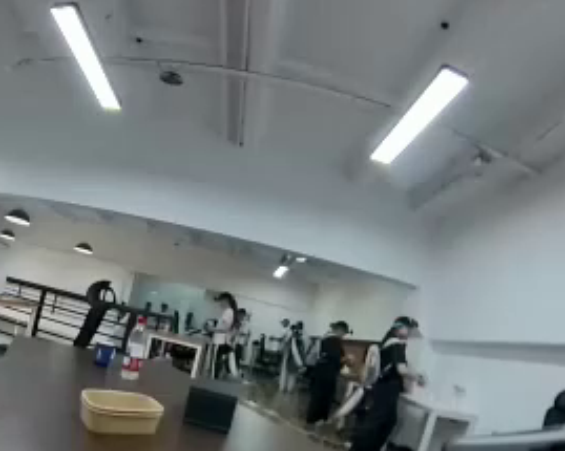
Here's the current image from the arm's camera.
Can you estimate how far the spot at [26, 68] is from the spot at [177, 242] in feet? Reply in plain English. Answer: Somewhere around 11.2 feet.
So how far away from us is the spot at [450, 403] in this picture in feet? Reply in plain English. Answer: 9.9 feet, roughly.
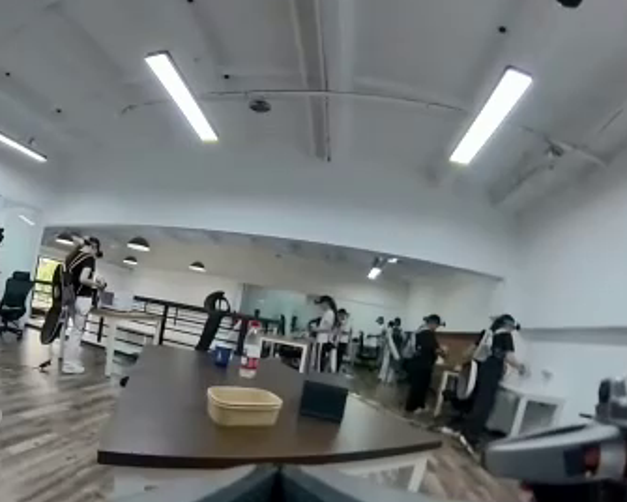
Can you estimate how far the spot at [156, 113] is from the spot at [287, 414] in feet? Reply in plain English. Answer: Somewhere around 14.9 feet.
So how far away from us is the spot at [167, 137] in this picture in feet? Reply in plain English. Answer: 14.1 feet, roughly.
